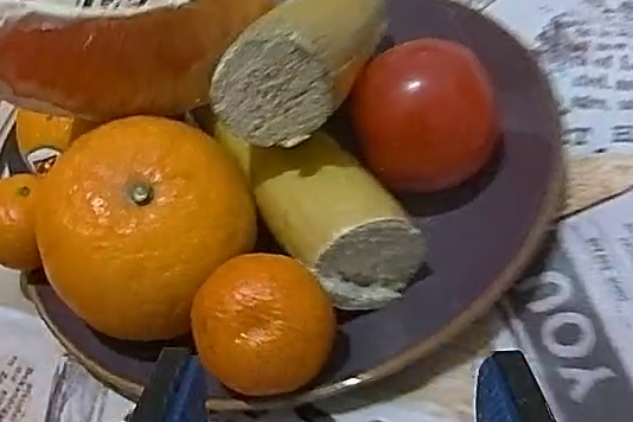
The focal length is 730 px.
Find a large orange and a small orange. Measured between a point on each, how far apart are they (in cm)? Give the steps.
Large orange: pixel (144, 208), depth ≈ 19.3 cm
Small orange: pixel (262, 309), depth ≈ 18.1 cm
Offset across the image ≈ 4.2 cm
Depth offset = 19.3 − 18.1 = 1.2 cm
Distance = √(offset across the image² + depth offset²) = √(4.2² + 1.2²) = 4.4 cm
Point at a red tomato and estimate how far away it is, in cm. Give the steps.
Position in the image: (427, 122)
Edges: (407, 41), (442, 189)
Apparent size = √((442 − 407)² + (189 − 41)²) = 152 px
Real size ≈ 4.8 cm
Depth = focal length × real size / apparent size = 730 × 4.8 / 152 = 23.1 cm
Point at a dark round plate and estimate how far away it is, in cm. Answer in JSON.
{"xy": [486, 229], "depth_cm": 22.2}
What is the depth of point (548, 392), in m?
0.20
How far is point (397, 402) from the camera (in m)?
0.20
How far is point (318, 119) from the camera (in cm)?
20.0
